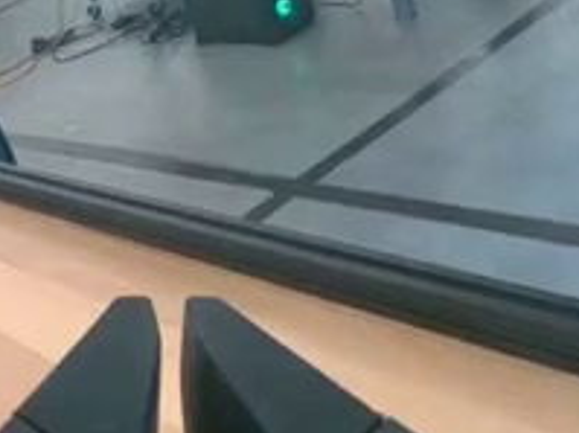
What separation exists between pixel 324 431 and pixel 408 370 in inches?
13.06

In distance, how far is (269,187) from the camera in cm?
272.2

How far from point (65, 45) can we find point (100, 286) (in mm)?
3935

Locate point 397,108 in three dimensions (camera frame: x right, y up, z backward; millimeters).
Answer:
(309, 330, -3005)

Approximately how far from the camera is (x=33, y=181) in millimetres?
673

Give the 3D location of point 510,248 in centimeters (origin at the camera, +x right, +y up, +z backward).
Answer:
(46.5, -6.8, -221.5)

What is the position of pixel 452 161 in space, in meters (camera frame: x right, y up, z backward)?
(0.411, 0.148, -2.641)

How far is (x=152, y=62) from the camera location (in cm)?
385.8

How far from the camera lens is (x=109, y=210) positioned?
59.0cm

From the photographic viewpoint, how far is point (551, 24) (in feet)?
10.906

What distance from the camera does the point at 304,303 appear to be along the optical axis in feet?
1.516

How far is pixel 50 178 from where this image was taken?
664mm

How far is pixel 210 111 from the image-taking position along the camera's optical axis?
10.858 ft

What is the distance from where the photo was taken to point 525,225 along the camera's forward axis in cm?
228.6

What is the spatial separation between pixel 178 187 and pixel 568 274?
1188 mm

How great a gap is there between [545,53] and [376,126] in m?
0.603
